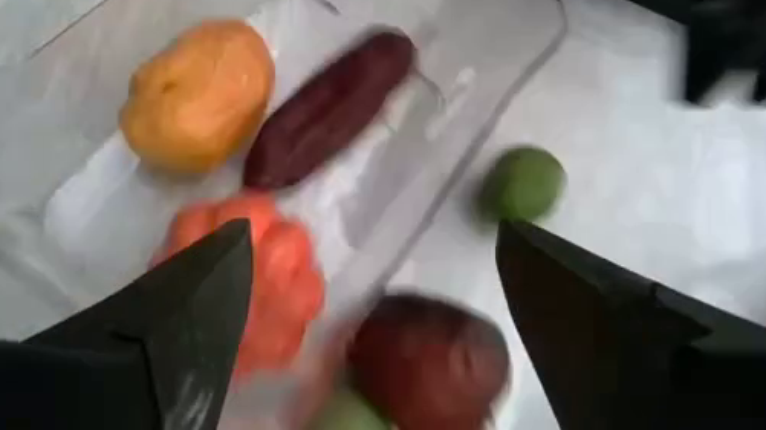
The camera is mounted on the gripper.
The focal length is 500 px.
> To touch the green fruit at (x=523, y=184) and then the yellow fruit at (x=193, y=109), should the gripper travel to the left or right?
Left
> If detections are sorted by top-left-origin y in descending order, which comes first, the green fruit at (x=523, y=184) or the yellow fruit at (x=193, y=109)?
The green fruit
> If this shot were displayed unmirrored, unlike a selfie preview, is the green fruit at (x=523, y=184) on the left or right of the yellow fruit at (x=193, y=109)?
Right
